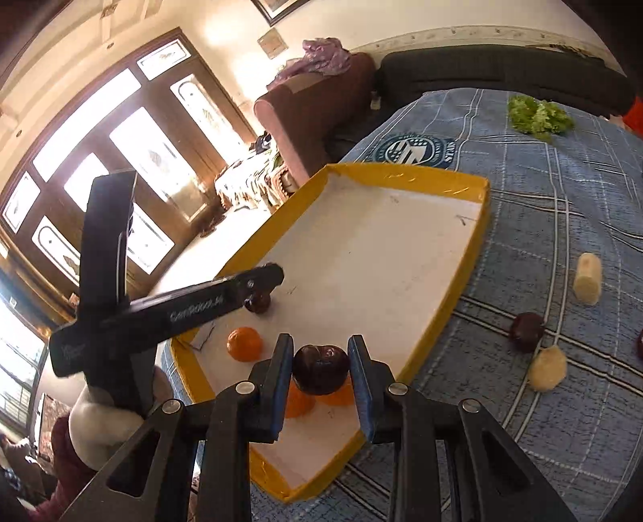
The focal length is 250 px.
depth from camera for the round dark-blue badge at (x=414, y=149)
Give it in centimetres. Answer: 33.6 cm
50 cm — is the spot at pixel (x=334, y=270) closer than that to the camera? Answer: yep
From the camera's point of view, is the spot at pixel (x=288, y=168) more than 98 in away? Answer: nope
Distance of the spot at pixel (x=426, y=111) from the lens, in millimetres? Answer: 407 mm
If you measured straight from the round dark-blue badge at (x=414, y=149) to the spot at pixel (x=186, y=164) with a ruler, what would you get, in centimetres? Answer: 300.3 cm
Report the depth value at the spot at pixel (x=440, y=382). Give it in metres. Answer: 0.147 m
